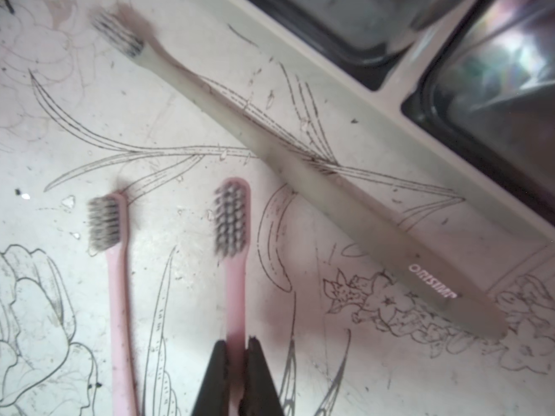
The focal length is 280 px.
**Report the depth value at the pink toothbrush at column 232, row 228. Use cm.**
8.2 cm

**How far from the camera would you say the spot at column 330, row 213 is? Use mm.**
111 mm

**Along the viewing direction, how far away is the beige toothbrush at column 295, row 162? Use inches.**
4.2 in

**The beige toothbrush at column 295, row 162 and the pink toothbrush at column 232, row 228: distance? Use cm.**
3.9 cm

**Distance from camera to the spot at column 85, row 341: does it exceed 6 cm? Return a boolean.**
true

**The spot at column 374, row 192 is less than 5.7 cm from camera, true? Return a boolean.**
false

